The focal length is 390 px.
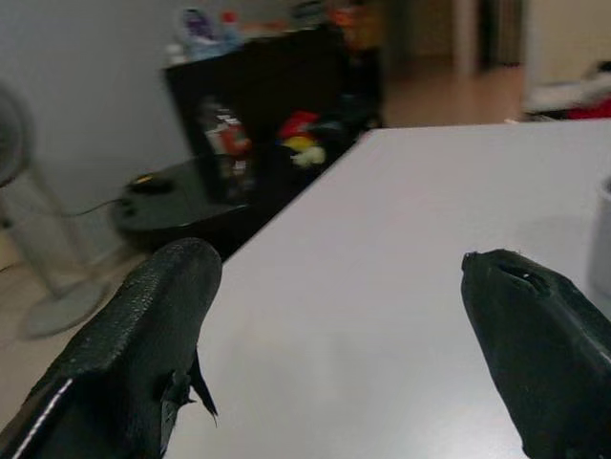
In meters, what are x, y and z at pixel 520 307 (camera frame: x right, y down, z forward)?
(0.041, 0.015, 0.076)

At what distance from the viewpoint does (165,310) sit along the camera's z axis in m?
0.071

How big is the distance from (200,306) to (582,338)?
0.072m

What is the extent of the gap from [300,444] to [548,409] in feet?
0.661

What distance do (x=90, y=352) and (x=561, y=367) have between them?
0.250 feet

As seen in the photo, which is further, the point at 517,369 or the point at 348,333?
the point at 348,333

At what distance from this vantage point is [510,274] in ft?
0.266

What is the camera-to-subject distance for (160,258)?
0.268 feet

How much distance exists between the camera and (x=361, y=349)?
296 mm

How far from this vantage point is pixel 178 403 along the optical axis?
0.242ft

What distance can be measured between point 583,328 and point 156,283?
0.243ft

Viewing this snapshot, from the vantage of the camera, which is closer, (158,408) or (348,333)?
(158,408)

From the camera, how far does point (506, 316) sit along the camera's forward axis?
8.1 cm

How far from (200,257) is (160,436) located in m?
0.036

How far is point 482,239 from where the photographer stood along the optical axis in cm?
38.4

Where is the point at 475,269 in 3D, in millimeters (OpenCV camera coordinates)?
(40, 10, 95)

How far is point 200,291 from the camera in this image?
8.6 cm

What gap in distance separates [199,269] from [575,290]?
0.075m

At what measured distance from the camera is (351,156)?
676 millimetres

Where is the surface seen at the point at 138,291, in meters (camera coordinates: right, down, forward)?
(-0.031, 0.011, 0.070)
